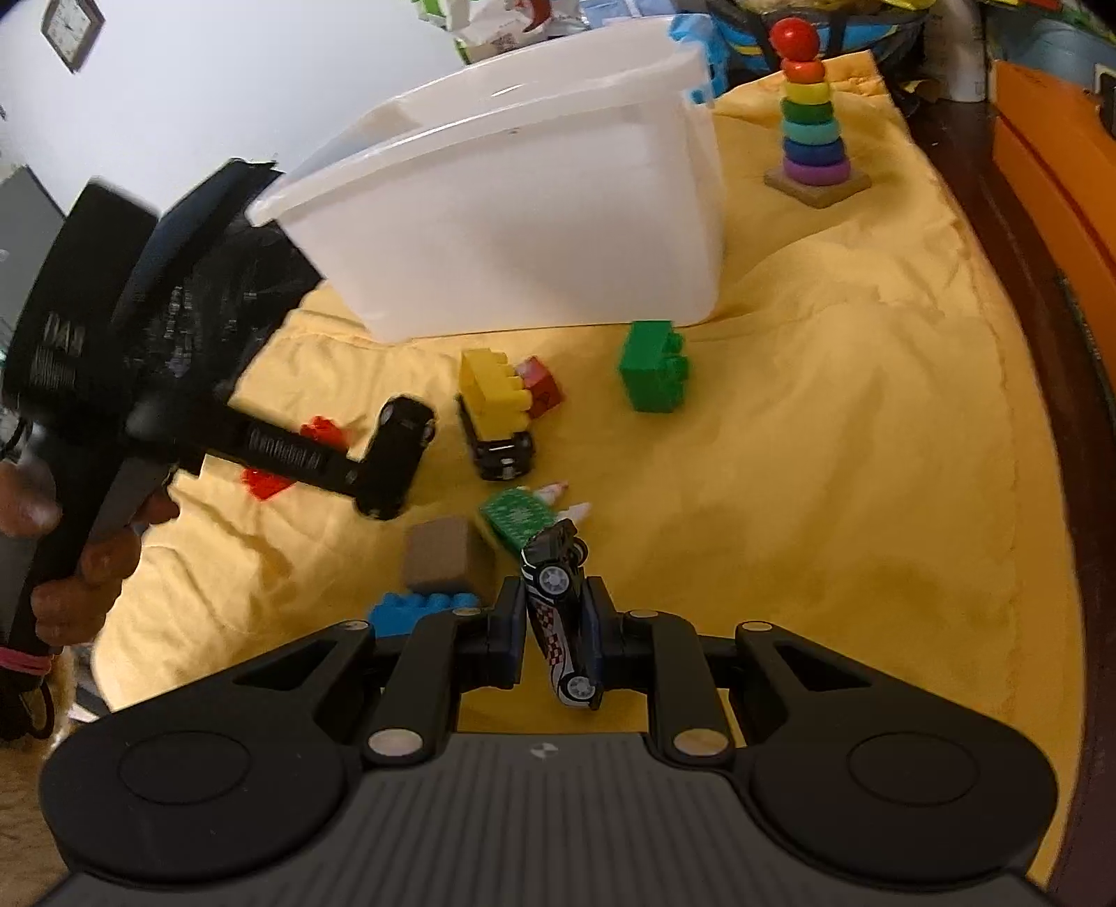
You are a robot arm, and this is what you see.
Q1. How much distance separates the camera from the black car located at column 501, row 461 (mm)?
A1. 240 millimetres

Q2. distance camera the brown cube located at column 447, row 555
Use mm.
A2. 204 millimetres

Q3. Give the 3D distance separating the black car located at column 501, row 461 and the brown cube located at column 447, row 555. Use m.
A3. 0.056 metres

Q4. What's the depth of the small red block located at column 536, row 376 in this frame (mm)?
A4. 258 millimetres

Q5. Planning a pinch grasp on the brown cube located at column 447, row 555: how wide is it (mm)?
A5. 38 millimetres

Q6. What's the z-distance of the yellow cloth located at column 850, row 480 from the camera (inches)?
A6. 7.2 inches

